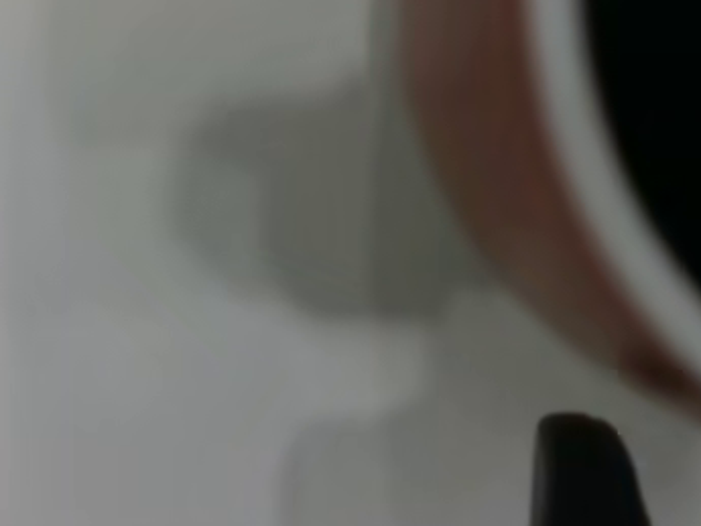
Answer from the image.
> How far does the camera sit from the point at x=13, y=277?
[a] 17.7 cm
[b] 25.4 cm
a
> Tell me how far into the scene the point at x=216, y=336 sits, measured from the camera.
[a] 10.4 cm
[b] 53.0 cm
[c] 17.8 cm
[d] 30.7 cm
c
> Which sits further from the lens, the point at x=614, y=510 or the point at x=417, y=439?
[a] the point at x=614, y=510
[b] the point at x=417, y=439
b
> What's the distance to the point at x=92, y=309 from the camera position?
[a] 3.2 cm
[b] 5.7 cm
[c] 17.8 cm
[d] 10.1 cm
c
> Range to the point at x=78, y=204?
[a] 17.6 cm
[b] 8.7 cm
a
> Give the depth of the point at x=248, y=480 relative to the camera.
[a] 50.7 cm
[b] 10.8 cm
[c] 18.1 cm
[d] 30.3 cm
c
